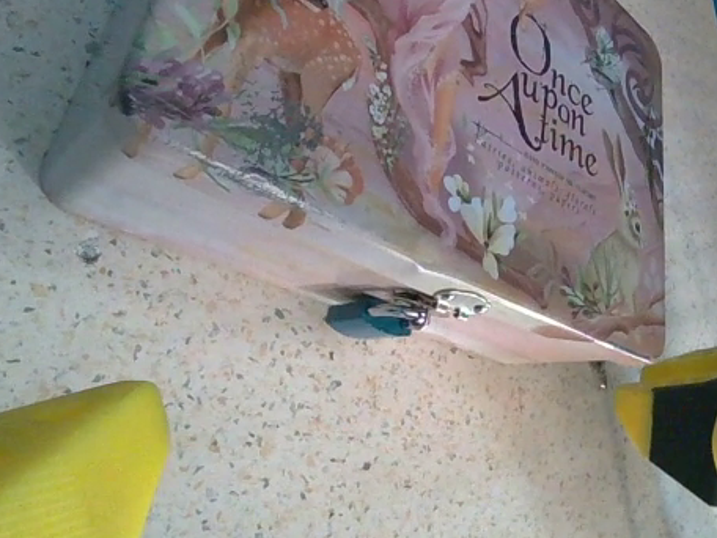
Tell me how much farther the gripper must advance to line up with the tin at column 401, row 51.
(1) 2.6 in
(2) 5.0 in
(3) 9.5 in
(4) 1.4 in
2
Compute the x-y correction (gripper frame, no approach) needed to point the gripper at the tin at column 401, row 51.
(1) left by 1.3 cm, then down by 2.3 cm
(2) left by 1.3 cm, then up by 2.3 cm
2
